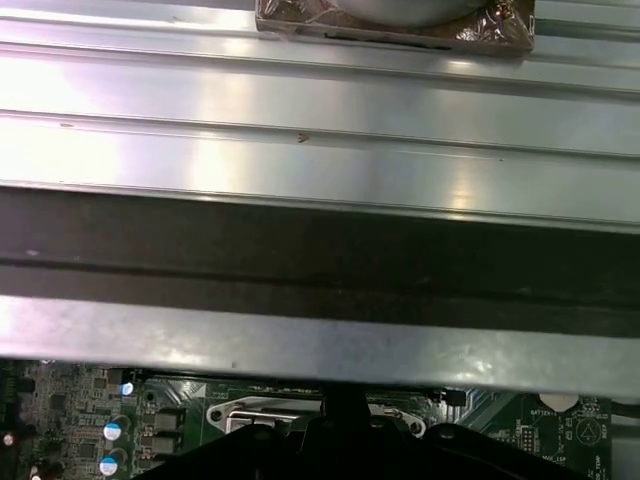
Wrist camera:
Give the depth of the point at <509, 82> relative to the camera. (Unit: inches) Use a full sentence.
The distance from the camera to the point at <509, 82> is 9.2 inches.
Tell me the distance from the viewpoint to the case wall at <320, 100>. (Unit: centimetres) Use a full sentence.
From where the picture was taken, the case wall at <320, 100> is about 23.0 centimetres away.
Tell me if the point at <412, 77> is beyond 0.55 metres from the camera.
Nope.
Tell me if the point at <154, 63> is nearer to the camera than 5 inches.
Nope.
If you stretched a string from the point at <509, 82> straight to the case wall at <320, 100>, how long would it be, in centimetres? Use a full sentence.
The vector from the point at <509, 82> to the case wall at <320, 100> has a length of 11.2 centimetres.
